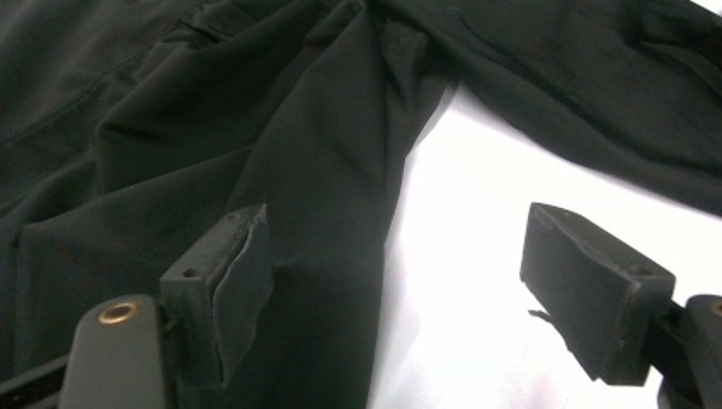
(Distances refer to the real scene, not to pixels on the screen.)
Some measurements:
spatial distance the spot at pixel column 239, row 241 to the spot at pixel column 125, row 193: 7.4 cm
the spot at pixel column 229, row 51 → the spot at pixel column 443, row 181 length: 11.7 cm
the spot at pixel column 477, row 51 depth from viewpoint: 18.2 cm
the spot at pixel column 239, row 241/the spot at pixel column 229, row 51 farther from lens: The spot at pixel column 229, row 51
